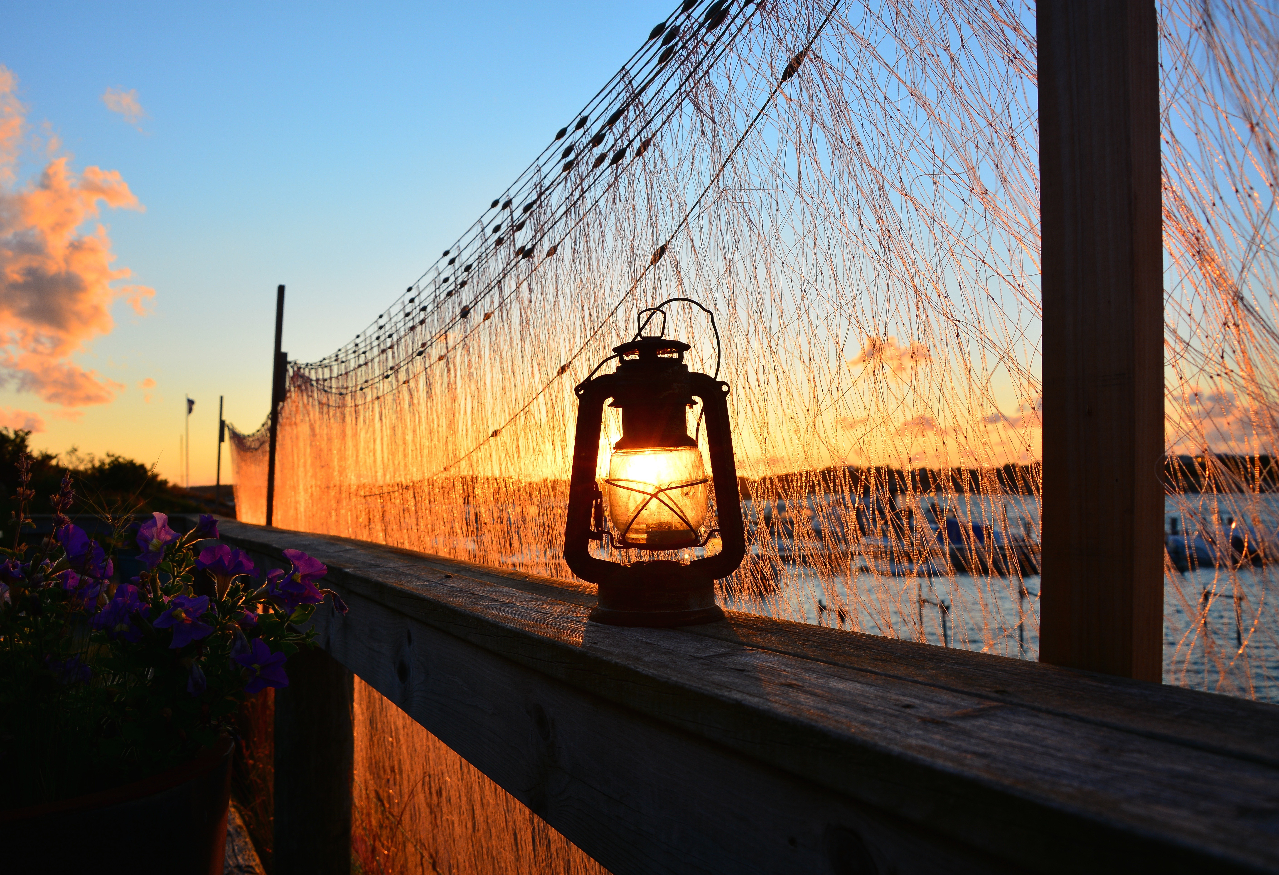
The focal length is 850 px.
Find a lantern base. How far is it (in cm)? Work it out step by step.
Pixel: (656, 596)
Opposite edges: (596, 596), (714, 596)
Size in pixels = 714 - 596 = 118 px
Physical size ≈ 9.7 cm
Distance from the camera = focal length * physical size / size in pixels = 850 * 9.7 / 118 = 69.9 cm
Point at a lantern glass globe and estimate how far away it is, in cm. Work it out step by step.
Pixel: (657, 496)
Opposite edges: (642, 449), (675, 549)
Size in pixels = sqrt((675 - 642)^2 + (549 - 449)^2) = 105 px
Physical size ≈ 9.1 cm
Distance from the camera = focal length * physical size / size in pixels = 850 * 9.1 / 105 = 73.7 cm
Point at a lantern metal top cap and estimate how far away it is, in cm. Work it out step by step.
Pixel: (651, 352)
Opposite edges: (613, 351), (691, 348)
Size in pixels = sqrt((691 - 613)^2 + (351 - 348)^2) = 78 px
Physical size ≈ 6.7 cm
Distance from the camera = focal length * physical size / size in pixels = 850 * 6.7 / 78 = 73.0 cm
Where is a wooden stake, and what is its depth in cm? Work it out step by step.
Pixel: (274, 408)
Opposite edges: (269, 523), (281, 285)
Size in pixels = sqrt((281 - 269)^2 + (523 - 285)^2) = 238 px
Physical size ≈ 104.4 cm
Distance from the camera = focal length * physical size / size in pixels = 850 * 104.4 / 238 = 372.9 cm
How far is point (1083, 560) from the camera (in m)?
0.535
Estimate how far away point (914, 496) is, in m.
0.722
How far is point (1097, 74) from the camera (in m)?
0.535
